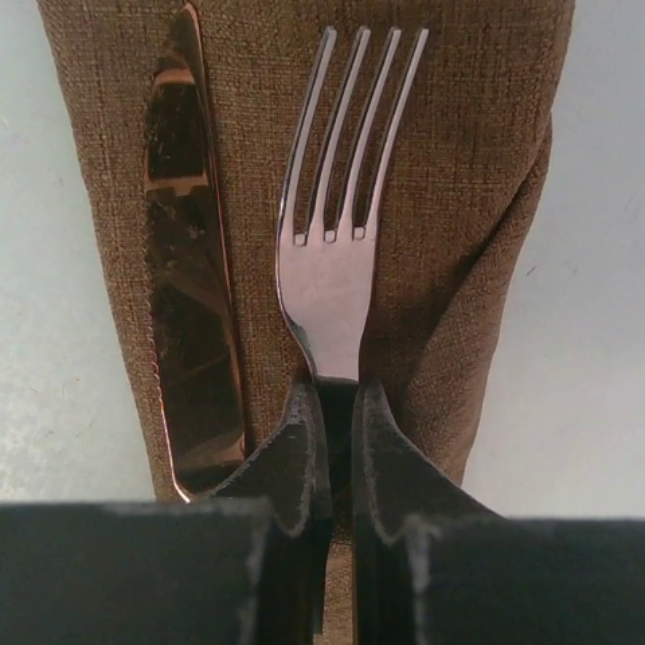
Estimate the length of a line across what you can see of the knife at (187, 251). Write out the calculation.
Real size ≈ 1.8 cm
Endpoints: (146, 256), (225, 248)
Size in the image = √((225 − 146)² + (256 − 248)²) = 79 px
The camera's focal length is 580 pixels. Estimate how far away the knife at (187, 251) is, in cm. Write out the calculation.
Depth = focal length × real size / size in the image = 580 × 1.8 / 79 = 13.2 cm
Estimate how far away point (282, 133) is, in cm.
13.1
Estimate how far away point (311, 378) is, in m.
0.144
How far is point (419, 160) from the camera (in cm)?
13.7
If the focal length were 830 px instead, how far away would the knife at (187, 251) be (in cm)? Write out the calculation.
Depth = focal length × real size / size in the image = 830 × 1.8 / 79 = 18.9 cm
